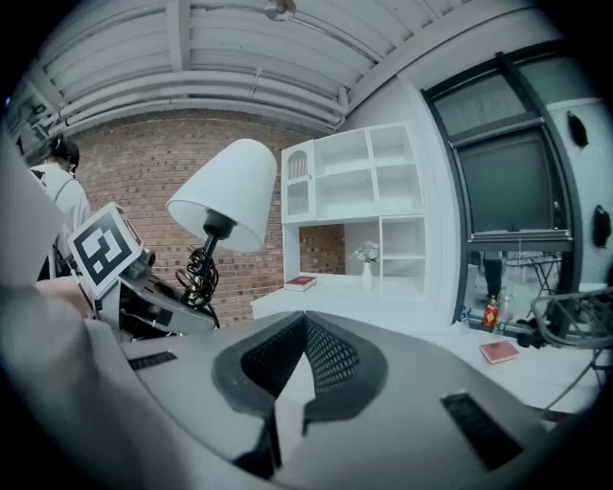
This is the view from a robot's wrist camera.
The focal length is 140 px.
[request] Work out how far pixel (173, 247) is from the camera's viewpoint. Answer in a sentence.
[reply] The distance from the camera to pixel (173, 247) is 906 millimeters.
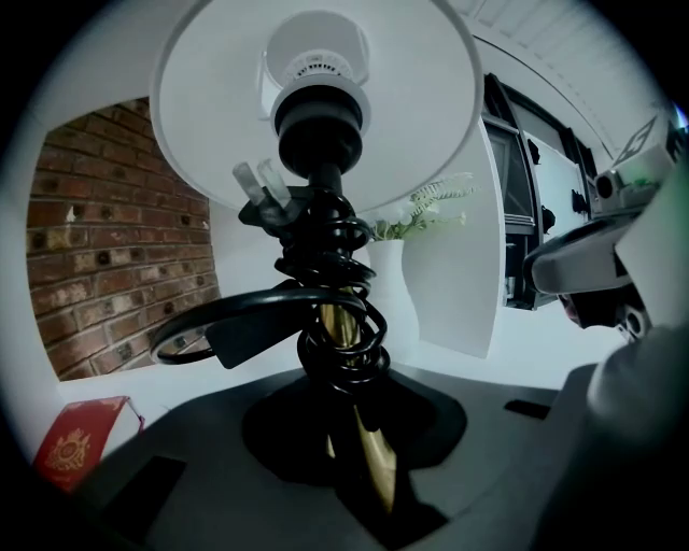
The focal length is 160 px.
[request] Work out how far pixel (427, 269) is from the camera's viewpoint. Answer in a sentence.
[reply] The distance from the camera to pixel (427, 269) is 273 millimeters.
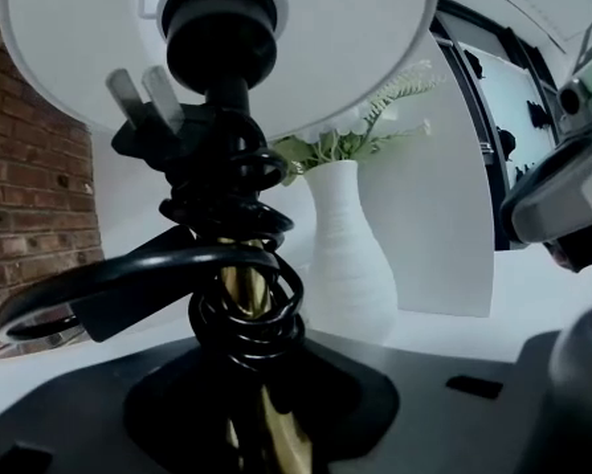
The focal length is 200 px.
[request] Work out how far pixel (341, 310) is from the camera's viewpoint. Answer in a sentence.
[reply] The distance from the camera to pixel (341, 310) is 192 millimeters.
